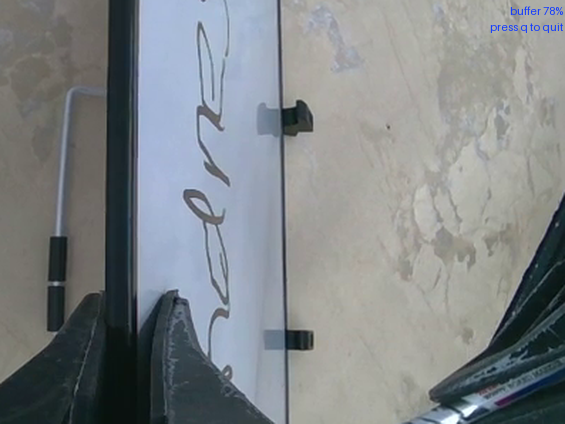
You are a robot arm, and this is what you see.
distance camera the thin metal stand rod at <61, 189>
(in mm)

354

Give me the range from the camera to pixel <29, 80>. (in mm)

350

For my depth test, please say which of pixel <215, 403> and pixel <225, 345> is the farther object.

pixel <225, 345>

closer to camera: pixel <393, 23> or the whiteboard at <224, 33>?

whiteboard at <224, 33>

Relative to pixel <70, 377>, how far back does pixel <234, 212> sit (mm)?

131

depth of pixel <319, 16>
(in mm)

478

